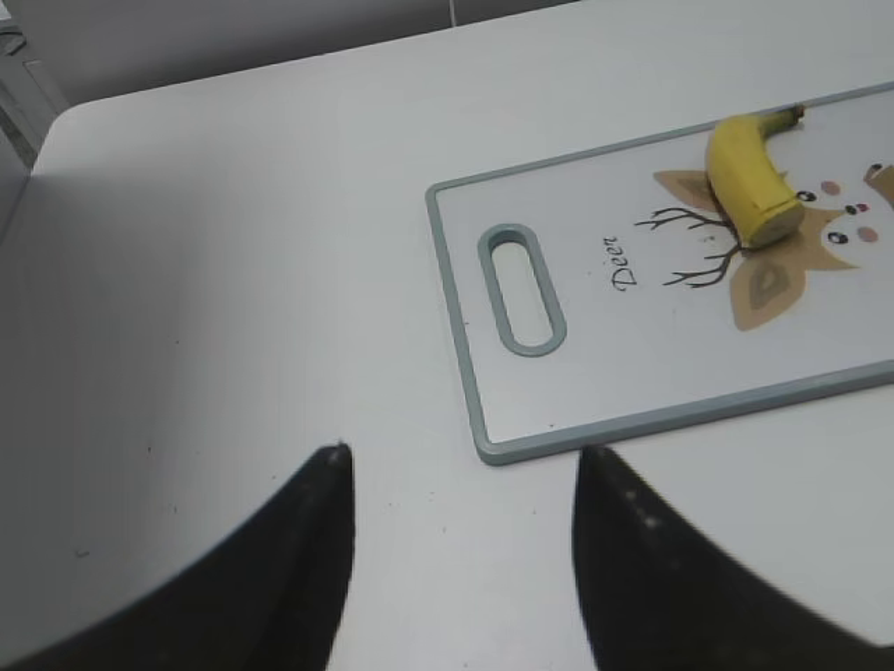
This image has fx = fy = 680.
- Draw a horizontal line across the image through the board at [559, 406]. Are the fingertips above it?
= no
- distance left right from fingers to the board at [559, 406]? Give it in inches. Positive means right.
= 2.1
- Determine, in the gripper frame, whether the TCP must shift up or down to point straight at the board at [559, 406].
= down
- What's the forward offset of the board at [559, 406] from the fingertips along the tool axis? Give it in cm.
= 23.0
